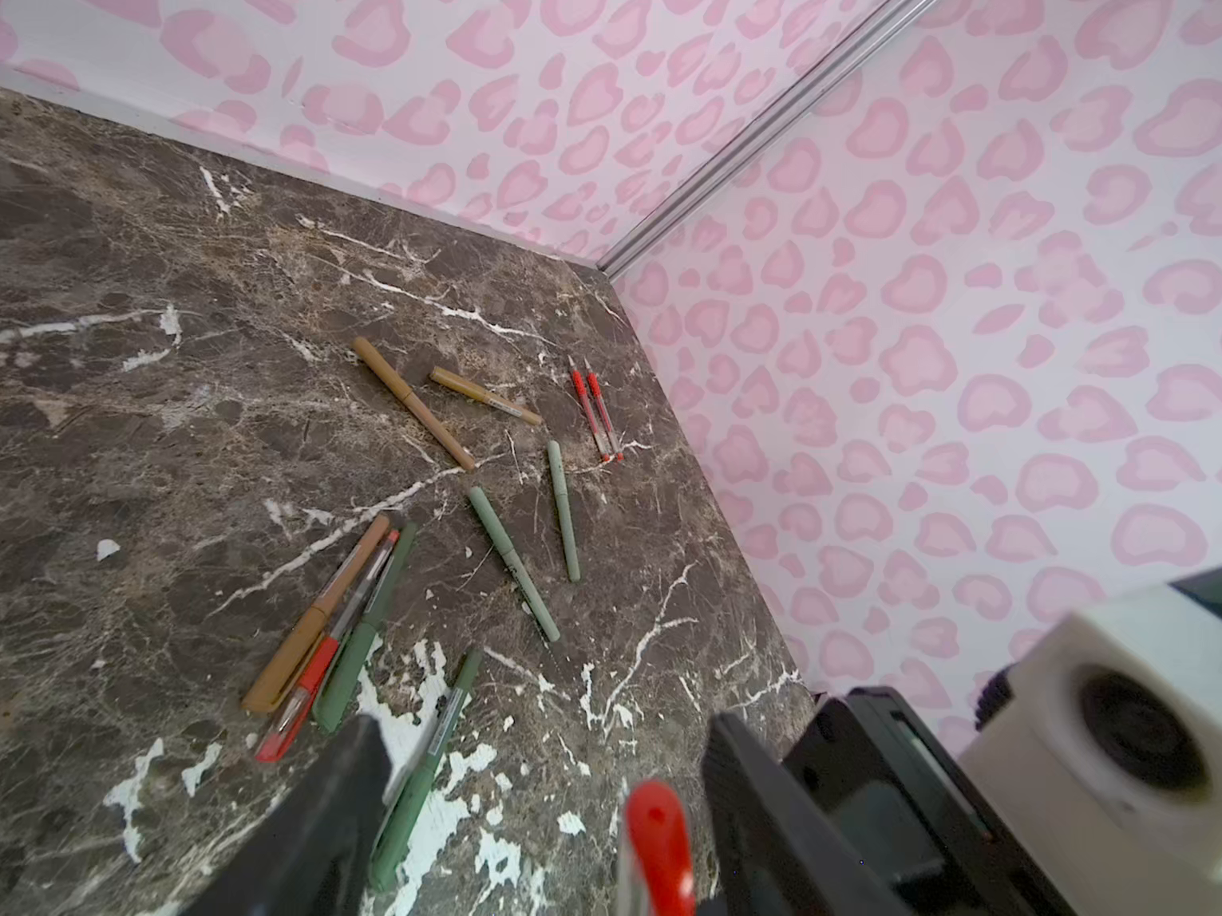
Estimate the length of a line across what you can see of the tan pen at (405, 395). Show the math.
Actual size ≈ 14.0 cm
Edges: (354, 338), (472, 469)
Apparent size = √((472 - 354)² + (469 - 338)²) = 176 px
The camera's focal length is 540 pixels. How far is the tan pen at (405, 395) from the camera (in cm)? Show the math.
Depth = focal length × actual size / apparent size = 540 × 14.0 / 176 = 43.0 cm
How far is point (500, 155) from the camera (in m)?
0.623
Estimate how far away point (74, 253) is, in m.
0.320
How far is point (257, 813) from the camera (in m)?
0.265
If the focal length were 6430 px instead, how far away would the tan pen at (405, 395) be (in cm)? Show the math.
Depth = focal length × actual size / apparent size = 6430 × 14.0 / 176 = 511.5 cm
